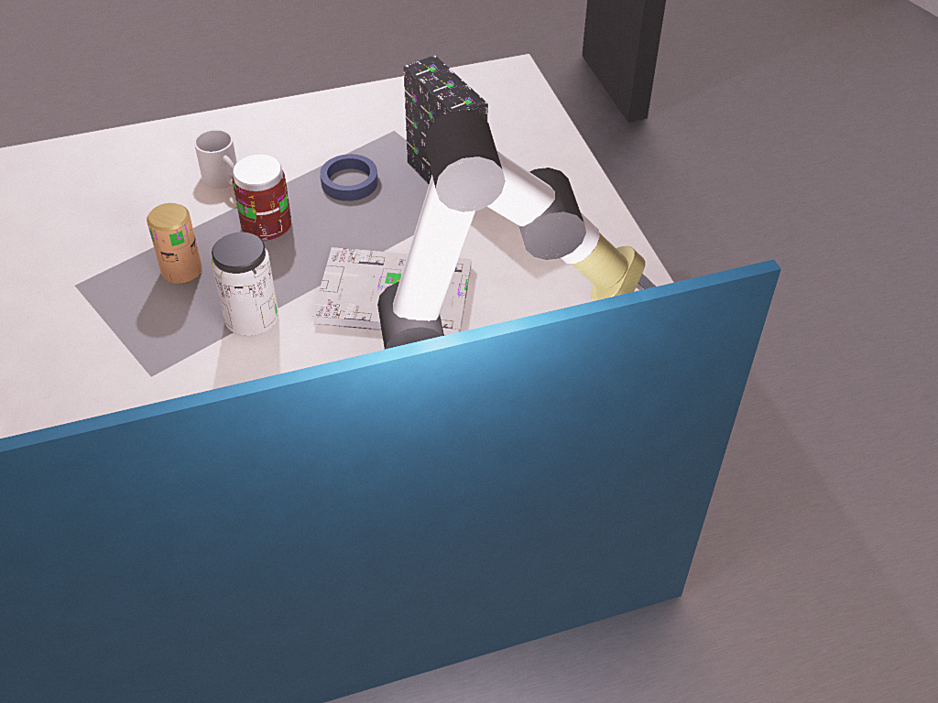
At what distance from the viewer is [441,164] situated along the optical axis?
125.1 centimetres

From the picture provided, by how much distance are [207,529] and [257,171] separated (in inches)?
23.91

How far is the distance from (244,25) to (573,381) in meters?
2.367

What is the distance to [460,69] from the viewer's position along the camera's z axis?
2.197m

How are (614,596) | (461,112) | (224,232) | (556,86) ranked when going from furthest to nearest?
1. (556,86)
2. (614,596)
3. (224,232)
4. (461,112)

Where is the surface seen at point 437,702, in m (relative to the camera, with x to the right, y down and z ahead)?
(-0.057, 0.633, 1.988)

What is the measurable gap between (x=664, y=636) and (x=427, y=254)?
105.9 centimetres

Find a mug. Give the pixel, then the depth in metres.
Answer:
(215,157), 1.898 metres

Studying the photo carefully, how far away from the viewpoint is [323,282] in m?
1.767

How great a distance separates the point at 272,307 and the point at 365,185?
0.337 meters

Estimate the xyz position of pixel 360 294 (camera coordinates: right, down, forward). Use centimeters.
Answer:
(-17.2, -9.1, 175.0)

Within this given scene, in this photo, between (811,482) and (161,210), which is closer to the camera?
(161,210)

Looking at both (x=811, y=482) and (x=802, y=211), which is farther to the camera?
(x=802, y=211)

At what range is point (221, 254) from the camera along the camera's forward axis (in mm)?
1617

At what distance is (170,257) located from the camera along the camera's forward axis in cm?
173.9

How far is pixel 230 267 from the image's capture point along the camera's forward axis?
1602 millimetres

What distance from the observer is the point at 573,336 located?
56.84 inches

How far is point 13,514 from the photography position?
1.352 m
